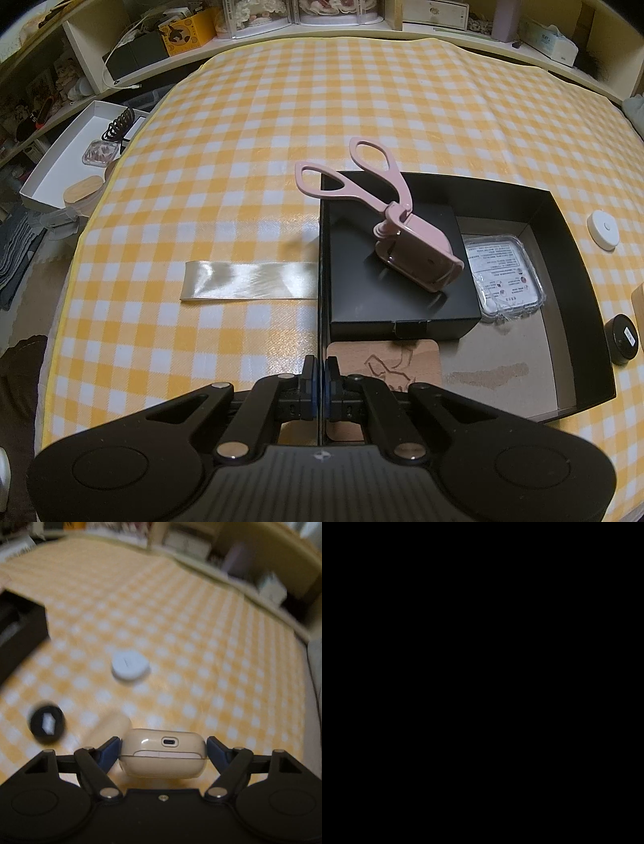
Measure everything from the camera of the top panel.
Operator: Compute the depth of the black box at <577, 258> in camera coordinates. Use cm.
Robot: 16.6 centimetres
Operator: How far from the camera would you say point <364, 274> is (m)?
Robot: 0.188 metres
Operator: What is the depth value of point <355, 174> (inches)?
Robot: 7.8 inches
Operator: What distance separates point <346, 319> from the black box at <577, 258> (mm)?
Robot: 186 millimetres
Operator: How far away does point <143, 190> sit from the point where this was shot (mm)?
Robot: 278 millimetres
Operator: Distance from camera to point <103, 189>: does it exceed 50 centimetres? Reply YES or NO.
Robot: NO
